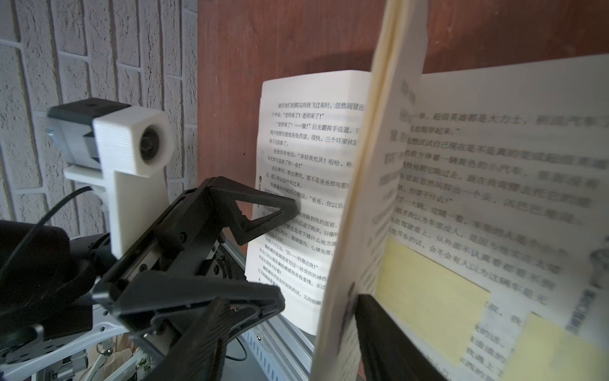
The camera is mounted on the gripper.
forward reach from fingertips to the page at (x=311, y=106) (inches) = 5.6
required lateral move for the page at (x=311, y=106) = right
Own-frame vertical end effector shift toward the page at (x=311, y=106) = up
